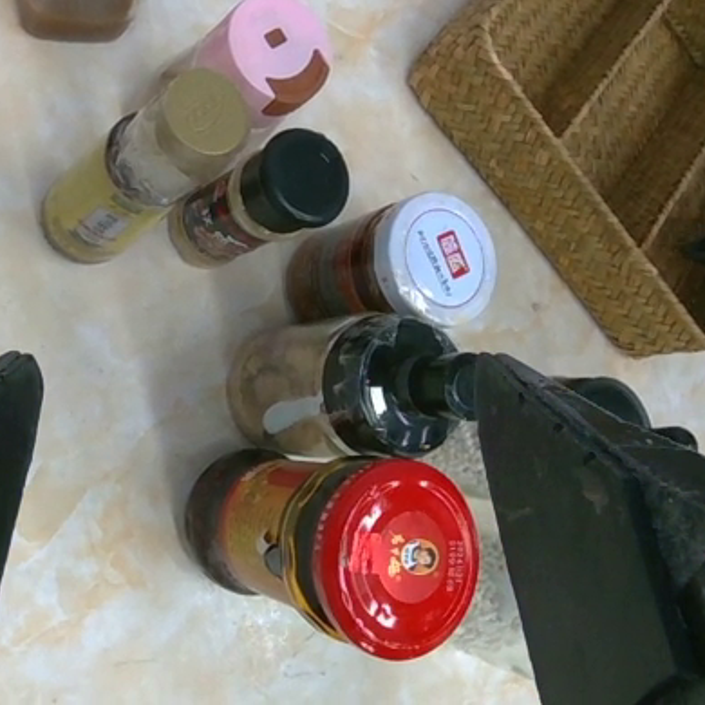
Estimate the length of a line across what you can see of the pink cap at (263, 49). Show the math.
Physical size ≈ 4.5 cm
Opposite edges: (230, 13), (309, 97)
Apparent size = √((309 - 230)² + (97 - 13)²) = 115 px
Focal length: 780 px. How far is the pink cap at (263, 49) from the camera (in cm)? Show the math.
Depth = focal length × physical size / apparent size = 780 × 4.5 / 115 = 30.5 cm
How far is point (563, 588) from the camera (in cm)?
10.7
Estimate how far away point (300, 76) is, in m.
0.315
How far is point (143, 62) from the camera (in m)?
0.405
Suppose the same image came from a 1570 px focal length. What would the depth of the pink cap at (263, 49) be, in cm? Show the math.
Depth = focal length × physical size / apparent size = 1570 × 4.5 / 115 = 61.4 cm
